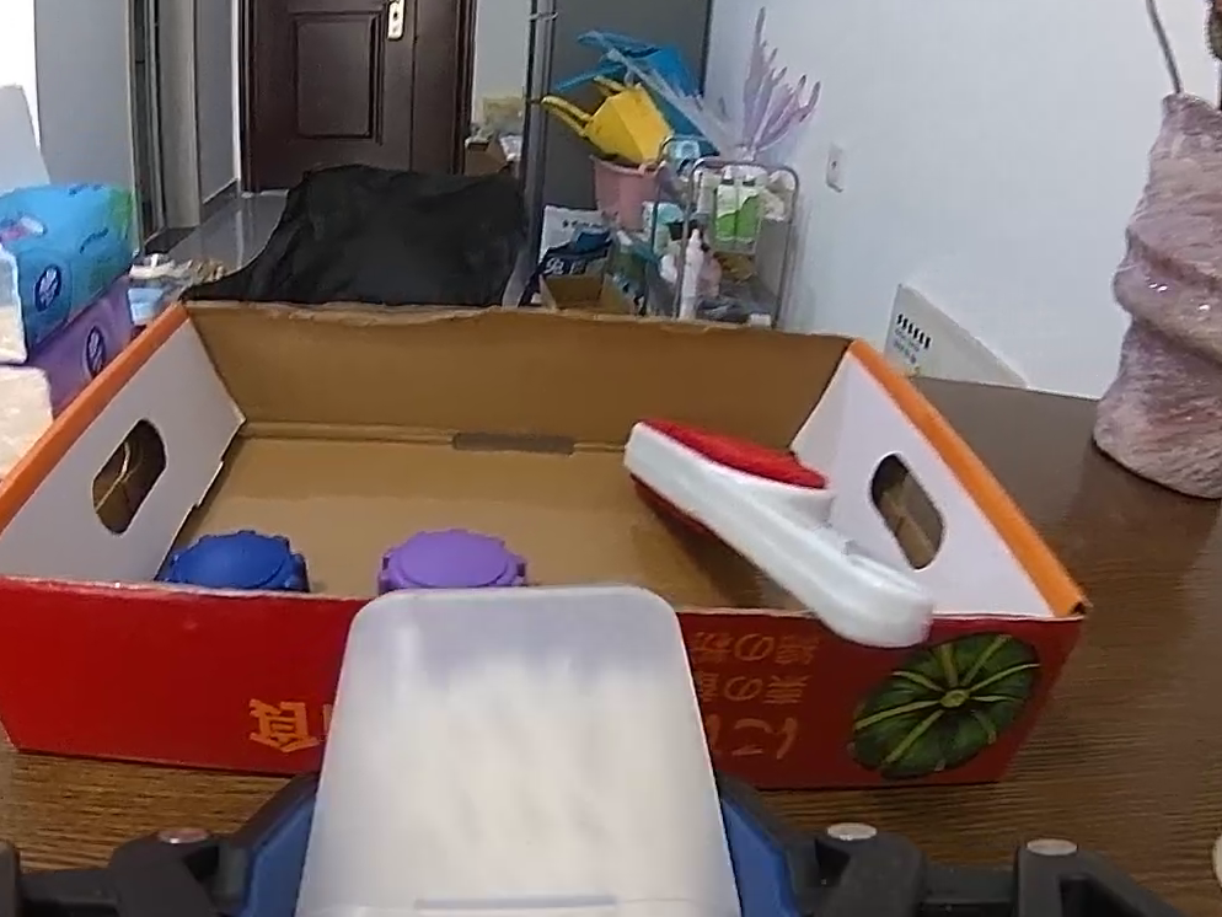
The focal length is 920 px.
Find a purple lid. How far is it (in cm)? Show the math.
Pixel: (440, 559)
Opposite edges: (384, 561), (519, 557)
Apparent size = √((519 − 384)² + (561 − 557)²) = 135 px
True size ≈ 4.9 cm
Depth = focal length × true size ÷ apparent size = 920 × 4.9 ÷ 135 = 33.4 cm
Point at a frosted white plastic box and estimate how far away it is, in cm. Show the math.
Pixel: (515, 848)
Opposite edges: (313, 827), (722, 829)
Apparent size = √((722 − 313)² + (829 − 827)²) = 409 px
True size ≈ 4.9 cm
Depth = focal length × true size ÷ apparent size = 920 × 4.9 ÷ 409 = 11.0 cm
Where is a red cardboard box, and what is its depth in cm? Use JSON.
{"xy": [338, 432], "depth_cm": 44.0}
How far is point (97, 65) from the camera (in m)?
2.512
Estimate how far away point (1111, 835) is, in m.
0.251
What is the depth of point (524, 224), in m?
1.554
